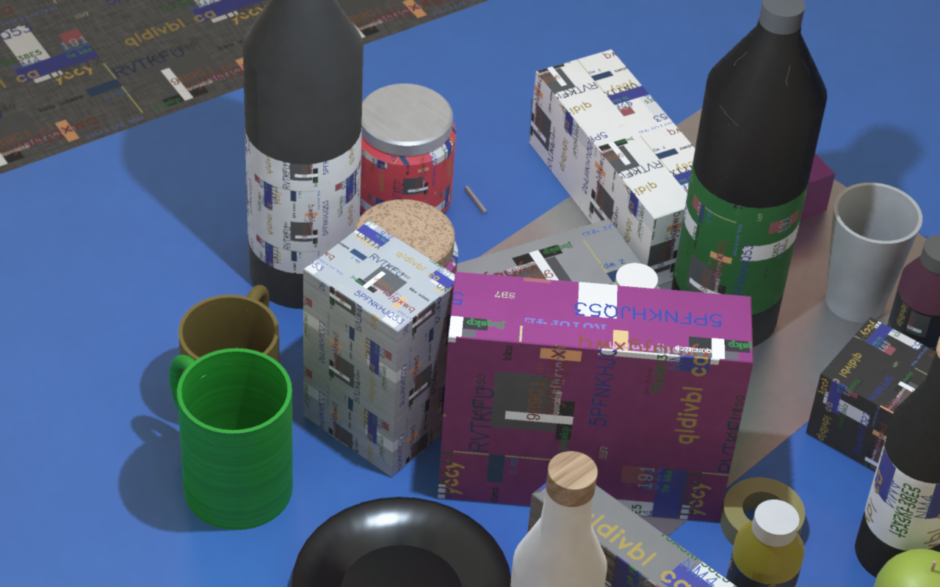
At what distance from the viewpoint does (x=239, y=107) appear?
186.8 centimetres

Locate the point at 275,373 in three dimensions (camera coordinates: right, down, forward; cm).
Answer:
(-13.8, 5.6, 152.1)

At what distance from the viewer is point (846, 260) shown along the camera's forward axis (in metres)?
1.676

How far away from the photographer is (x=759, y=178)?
1.562 meters

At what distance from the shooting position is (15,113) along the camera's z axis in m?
2.757

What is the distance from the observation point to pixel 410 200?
163.3cm

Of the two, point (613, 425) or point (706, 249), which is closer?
point (613, 425)

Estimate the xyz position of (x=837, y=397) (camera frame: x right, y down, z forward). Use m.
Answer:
(0.273, 0.077, 1.592)

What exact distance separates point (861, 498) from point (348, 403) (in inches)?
15.28

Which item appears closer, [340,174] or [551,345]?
[551,345]

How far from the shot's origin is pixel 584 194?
5.846 feet

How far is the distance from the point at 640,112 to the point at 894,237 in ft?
0.757

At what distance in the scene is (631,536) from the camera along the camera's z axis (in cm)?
144.6

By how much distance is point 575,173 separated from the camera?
1.786m

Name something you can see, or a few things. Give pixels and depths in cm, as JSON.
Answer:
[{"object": "box", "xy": [594, 390], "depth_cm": 147.8}]

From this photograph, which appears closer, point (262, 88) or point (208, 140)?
point (262, 88)

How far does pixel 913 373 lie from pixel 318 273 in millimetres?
450

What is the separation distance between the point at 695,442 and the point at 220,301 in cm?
37.0
